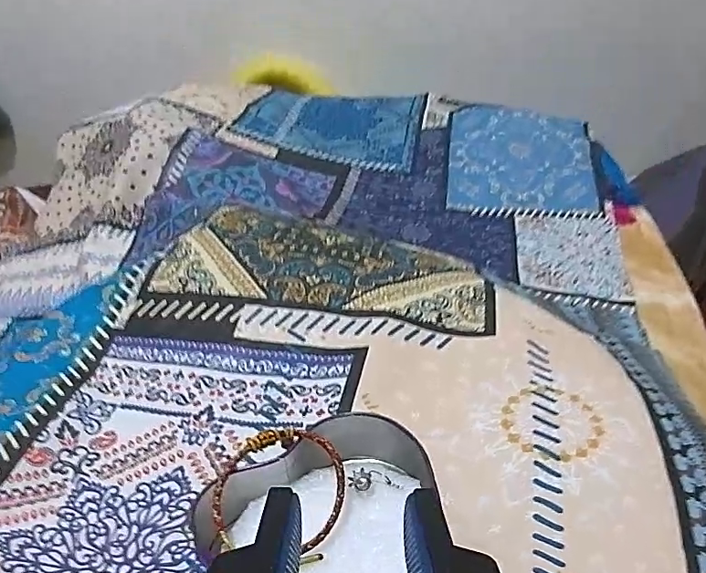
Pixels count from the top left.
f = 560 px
1. Given the heart-shaped tin at pixel x=362, y=431 and the bed at pixel x=591, y=350, return the one farther from the camera. Reply in plain English.
The bed is farther.
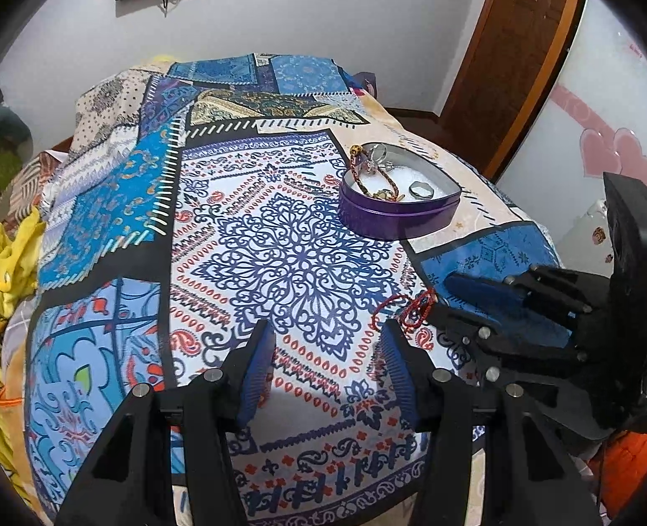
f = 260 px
2. Given point x=496, y=73 and the purple heart-shaped tin at pixel x=396, y=215, return the one farther from the camera. Reply in plain English.
Point x=496, y=73 is farther.
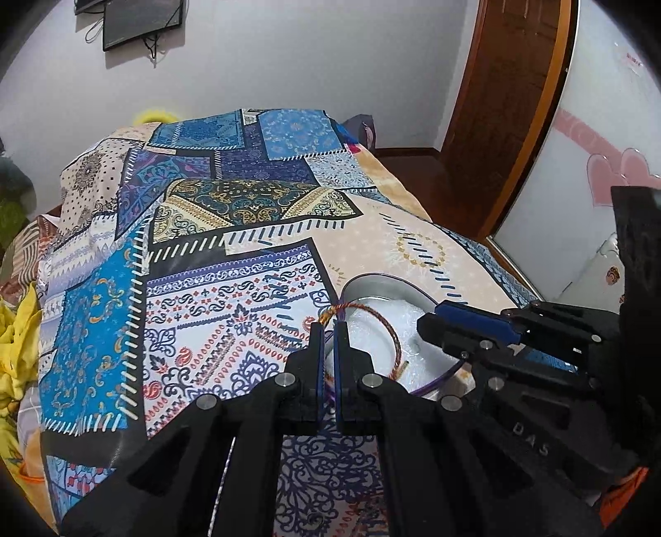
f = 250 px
3. Given point x=258, y=105 and the round tin box at pixel x=413, y=289, return the one farther from the camera. Reply in plain English.
Point x=258, y=105 is farther.
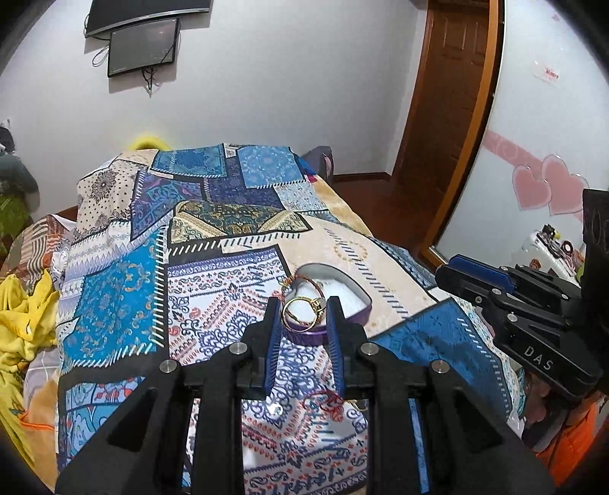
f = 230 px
4. Given the patterned bedspread at pixel x=213, y=267 and the heart-shaped tin at pixel x=355, y=288, return the one farther from the camera. Reply in plain English.
The patterned bedspread is farther.
